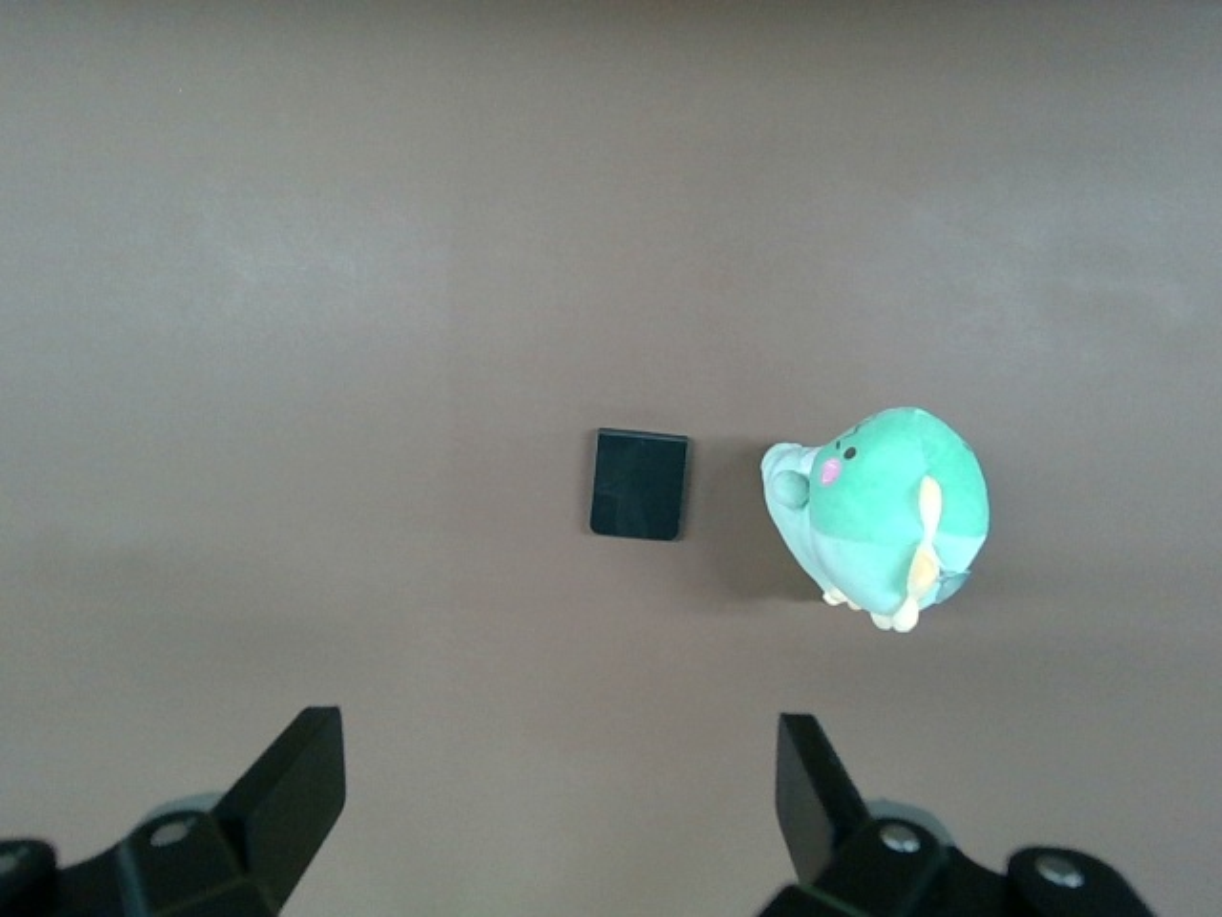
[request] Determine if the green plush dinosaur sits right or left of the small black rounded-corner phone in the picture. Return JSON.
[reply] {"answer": "right"}
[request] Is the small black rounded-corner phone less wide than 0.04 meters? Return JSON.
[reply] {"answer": false}
